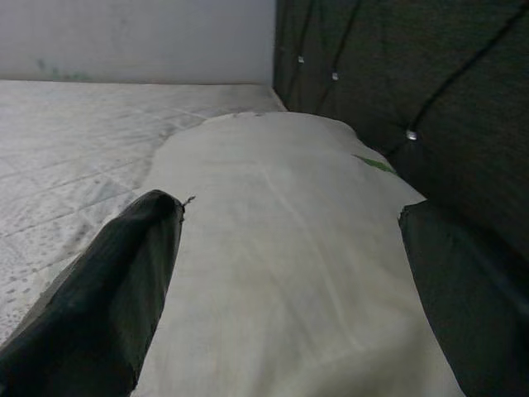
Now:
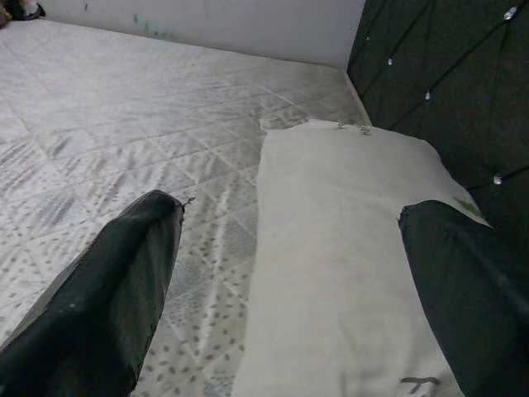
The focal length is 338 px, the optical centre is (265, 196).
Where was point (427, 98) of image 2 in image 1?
[335, 78]
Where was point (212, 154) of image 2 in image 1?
[104, 177]
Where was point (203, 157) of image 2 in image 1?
[91, 182]
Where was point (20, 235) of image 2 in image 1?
out of view
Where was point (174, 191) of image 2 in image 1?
[43, 223]
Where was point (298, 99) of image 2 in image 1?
[218, 115]
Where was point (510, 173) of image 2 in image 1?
[417, 117]
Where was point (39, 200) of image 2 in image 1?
out of view
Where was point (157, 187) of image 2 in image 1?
[19, 222]
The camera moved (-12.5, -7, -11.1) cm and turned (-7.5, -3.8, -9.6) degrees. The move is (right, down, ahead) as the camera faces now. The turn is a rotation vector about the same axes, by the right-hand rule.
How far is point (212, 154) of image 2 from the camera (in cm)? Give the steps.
Same point in image 1: (104, 177)
Lens distortion: small
Without the rotation = (104, 177) rotated by (7.5, 3.8, 9.6) degrees = (137, 109)
Parallax in x = 137 - 212 = -75 px
Pixels from centre = 137 - 265 = -128 px
Depth = (focal length * move right - pixels from centre * move ahead) / parallax = (338 * (-12.5) - (-128) * (-11.1)) / (-75) = (-4225 - 1420.8) / (-75) = -5645.8 / (-75) = 75.3 cm
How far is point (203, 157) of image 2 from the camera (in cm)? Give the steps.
Same point in image 1: (91, 182)
Lens distortion: small
Without the rotation = (91, 182) rotated by (7.5, 3.8, 9.6) degrees = (124, 112)
Parallax in x = 124 - 203 = -79 px
Pixels from centre = 124 - 265 = -141 px
Depth = (focal length * move right - pixels from centre * move ahead) / parallax = (338 * (-12.5) - (-141) * (-11.1)) / (-79) = (-4225 - 1565.1) / (-79) = -5790.1 / (-79) = 73.3 cm
